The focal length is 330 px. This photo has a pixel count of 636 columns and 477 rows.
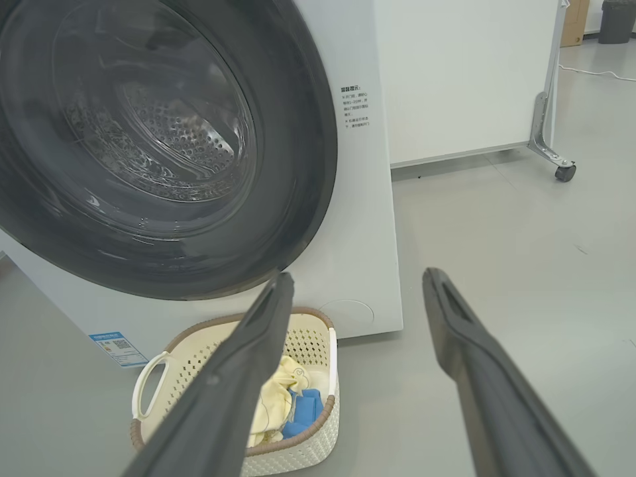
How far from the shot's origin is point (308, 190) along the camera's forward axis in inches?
15.71

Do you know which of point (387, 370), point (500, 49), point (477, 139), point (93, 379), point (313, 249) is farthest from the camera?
point (477, 139)

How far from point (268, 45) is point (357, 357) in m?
0.529

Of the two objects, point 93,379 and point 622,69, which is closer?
point 93,379

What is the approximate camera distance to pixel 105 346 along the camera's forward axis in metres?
0.660

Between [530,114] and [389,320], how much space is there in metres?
0.886

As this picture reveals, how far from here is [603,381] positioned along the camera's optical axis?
1.557 feet

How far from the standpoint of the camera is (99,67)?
0.403m

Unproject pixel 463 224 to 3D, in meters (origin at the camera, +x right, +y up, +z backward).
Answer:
(0.405, 0.037, -0.880)

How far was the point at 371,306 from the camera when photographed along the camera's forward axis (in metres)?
0.580

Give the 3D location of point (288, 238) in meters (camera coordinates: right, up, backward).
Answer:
(-0.037, -0.001, -0.441)

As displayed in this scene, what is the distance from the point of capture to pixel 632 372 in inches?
18.56

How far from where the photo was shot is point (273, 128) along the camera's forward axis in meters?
0.378

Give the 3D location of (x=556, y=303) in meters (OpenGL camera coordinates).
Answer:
(0.483, -0.132, -0.612)

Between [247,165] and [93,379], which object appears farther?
[93,379]

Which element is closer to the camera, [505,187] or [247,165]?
[247,165]

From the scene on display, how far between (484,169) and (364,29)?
94.6 centimetres

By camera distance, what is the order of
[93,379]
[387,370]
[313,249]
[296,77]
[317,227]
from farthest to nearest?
1. [93,379]
2. [387,370]
3. [313,249]
4. [317,227]
5. [296,77]

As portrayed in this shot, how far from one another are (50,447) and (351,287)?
619 mm

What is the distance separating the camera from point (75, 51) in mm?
388

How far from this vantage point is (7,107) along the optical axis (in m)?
0.408

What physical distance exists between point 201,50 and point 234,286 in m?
0.301

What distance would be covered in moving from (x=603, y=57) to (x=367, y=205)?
8.750 ft
